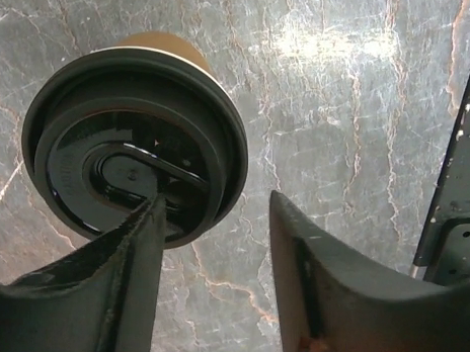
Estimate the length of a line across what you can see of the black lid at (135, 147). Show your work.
True span ≈ 8.6 cm
Edge pixels: (21, 147), (246, 147)
Span in pixels = 246 − 21 = 225 px
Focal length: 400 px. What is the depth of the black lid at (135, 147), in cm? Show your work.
Distance = focal length × true span ÷ span in pixels = 400 × 8.6 ÷ 225 = 15.3 cm
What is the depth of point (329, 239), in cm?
10.0
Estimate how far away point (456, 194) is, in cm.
29.6
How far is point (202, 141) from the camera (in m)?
0.138
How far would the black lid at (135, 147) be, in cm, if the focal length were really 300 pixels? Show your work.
Distance = focal length × true span ÷ span in pixels = 300 × 8.6 ÷ 225 = 11.5 cm
